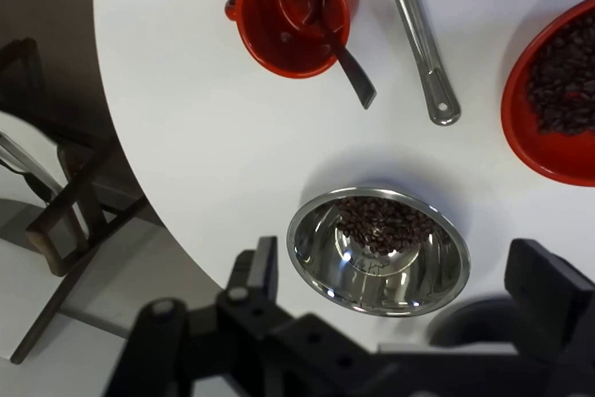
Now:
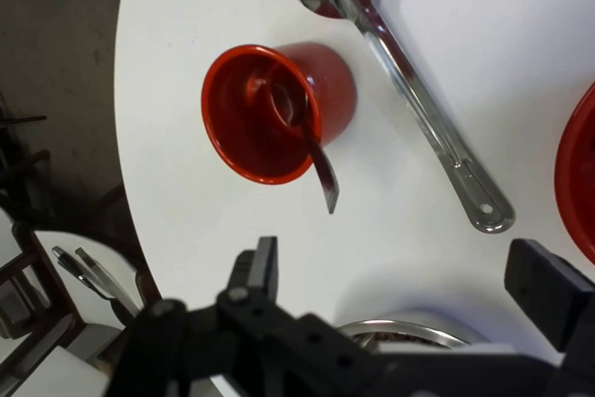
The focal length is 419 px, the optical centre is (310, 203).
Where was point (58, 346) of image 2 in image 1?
out of view
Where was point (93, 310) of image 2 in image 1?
[0, 185]
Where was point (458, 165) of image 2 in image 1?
[430, 71]
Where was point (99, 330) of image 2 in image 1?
[5, 203]
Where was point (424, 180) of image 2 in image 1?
[400, 81]
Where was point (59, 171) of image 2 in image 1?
out of view
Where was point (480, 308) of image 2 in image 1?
[422, 180]
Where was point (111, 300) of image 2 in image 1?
[24, 174]
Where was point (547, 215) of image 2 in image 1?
[484, 114]
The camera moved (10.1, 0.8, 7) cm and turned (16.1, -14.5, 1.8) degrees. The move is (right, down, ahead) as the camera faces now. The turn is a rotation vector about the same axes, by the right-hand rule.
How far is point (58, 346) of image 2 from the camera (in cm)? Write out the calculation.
Match in image 1: out of view, so can't triangulate
Depth ≈ 131.2 cm
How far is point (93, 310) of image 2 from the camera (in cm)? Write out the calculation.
Match in image 1: (0, 185)
Lens distortion: small
With the camera's turn undone = (0, 185) rotated by (-16.1, 14.5, -1.8) degrees = (136, 307)
Disparity in x = 136 - 93 = 43 px
Pixels from centre = 136 - 310 = -174 px
Depth = (focal length · move right - pixels from centre · move ahead) / disparity = (419 · 10.1 - (-174) · 7) / 43 = (4231.9 - (-1218)) / 43 = 5449.9 / 43 = 126.7 cm
